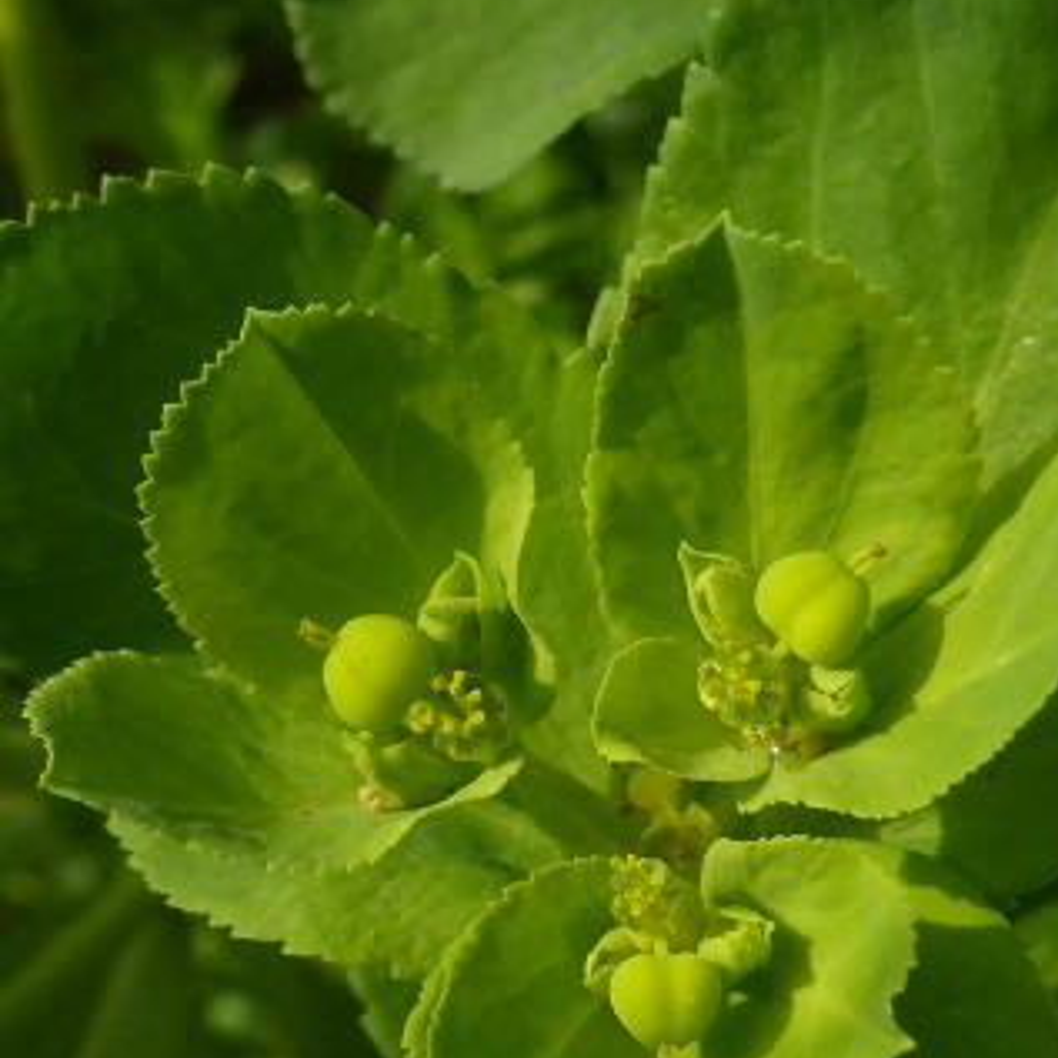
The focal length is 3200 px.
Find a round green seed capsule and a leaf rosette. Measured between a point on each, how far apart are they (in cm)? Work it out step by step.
Round green seed capsule: at (378, 672), depth ≈ 8.2 cm
Leaf rosette: at (809, 525), depth ≈ 8.5 cm
Difference in the image plane ≈ 1.2 cm
Depth difference = 8.5 − 8.2 = 0.3 cm
Total distance = √(difference in the image plane² + depth difference²) = √(1.2² + 0.3²) = 1.2 cm
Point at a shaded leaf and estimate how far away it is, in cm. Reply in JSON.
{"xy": [1046, 285], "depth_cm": 8.9}
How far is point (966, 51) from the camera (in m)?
0.09
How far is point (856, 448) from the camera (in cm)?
8.4
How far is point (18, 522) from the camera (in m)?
0.09
